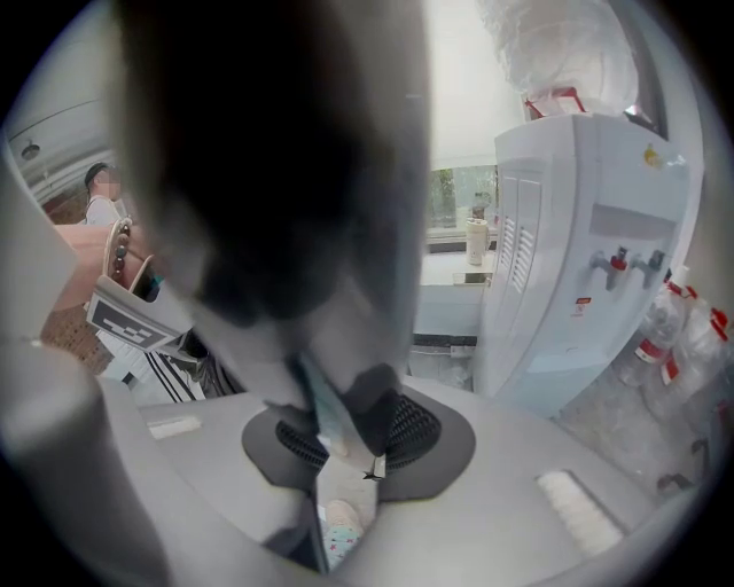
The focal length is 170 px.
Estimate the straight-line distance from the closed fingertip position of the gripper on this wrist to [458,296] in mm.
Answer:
620

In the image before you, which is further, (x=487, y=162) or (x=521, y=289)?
(x=487, y=162)

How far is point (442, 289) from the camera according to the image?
622 mm

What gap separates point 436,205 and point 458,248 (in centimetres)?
27.3

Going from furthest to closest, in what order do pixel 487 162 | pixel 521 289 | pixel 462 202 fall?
1. pixel 462 202
2. pixel 487 162
3. pixel 521 289

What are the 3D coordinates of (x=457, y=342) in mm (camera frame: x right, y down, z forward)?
(439, 251, 734)

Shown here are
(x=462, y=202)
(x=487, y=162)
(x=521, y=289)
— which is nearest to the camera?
(x=521, y=289)

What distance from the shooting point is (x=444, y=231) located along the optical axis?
0.91 metres

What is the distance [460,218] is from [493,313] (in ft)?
2.20

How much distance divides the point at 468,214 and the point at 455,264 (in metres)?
0.38

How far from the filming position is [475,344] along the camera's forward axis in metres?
0.69

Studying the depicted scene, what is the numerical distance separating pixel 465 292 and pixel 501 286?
0.23 m

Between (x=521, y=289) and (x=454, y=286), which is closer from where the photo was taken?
(x=521, y=289)

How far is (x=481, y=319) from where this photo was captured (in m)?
0.59

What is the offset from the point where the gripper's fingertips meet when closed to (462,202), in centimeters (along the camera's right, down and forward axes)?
(55.3, -52.7, 71.0)

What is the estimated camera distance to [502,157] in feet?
0.81

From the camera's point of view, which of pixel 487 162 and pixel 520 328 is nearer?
pixel 520 328

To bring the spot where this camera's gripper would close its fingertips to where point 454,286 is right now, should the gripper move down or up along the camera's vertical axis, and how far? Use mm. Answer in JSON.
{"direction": "up", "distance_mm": 62}

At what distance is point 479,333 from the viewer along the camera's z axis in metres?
0.57

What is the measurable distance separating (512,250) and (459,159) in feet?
1.95

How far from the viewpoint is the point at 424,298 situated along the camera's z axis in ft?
2.23

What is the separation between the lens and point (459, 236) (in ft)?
2.69

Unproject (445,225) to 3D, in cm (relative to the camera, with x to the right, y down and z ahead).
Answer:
(47.4, -36.5, 91.0)

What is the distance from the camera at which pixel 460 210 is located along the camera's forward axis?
0.84 m

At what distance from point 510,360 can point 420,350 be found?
0.53m

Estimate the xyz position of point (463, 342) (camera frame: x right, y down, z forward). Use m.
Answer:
(0.466, 0.248, 0.717)
